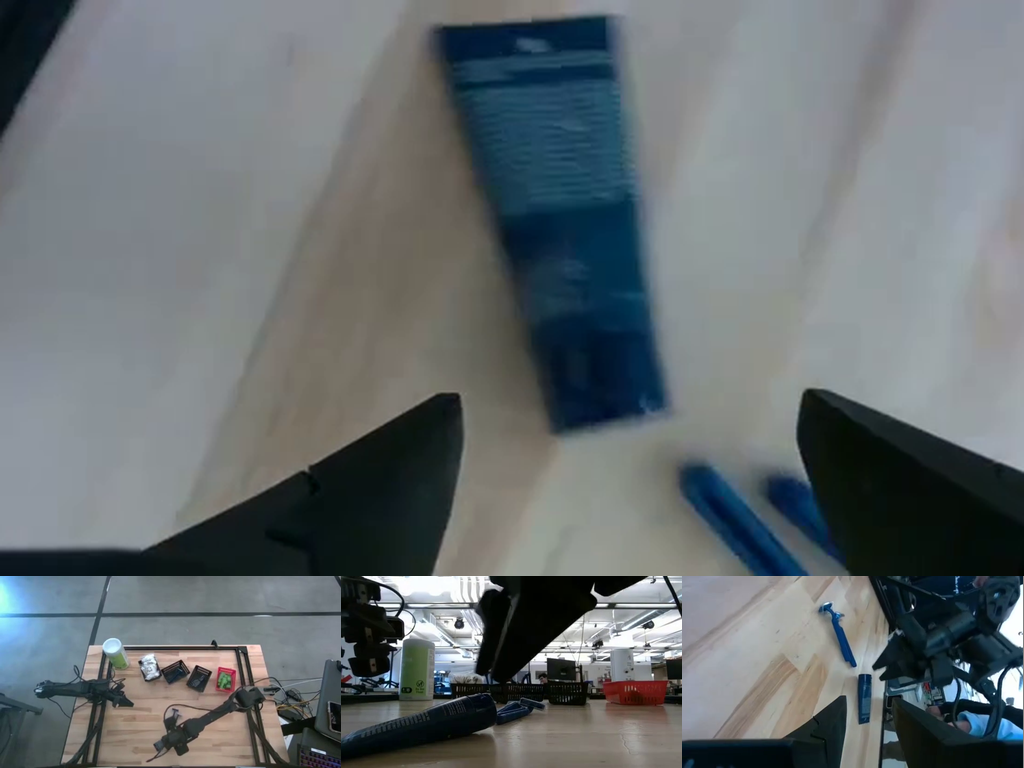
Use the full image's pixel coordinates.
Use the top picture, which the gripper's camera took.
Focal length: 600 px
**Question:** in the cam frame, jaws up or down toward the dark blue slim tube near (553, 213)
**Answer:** Up.

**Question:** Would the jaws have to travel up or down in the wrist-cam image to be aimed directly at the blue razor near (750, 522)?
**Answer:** Down.

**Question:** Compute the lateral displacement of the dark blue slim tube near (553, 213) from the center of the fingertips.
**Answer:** Left by 1.8 cm.

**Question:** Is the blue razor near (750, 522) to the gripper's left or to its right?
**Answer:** Right.

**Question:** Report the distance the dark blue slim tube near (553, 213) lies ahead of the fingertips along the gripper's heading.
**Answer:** 3.9 cm.

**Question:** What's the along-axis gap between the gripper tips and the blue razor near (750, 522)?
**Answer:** 2.8 cm.

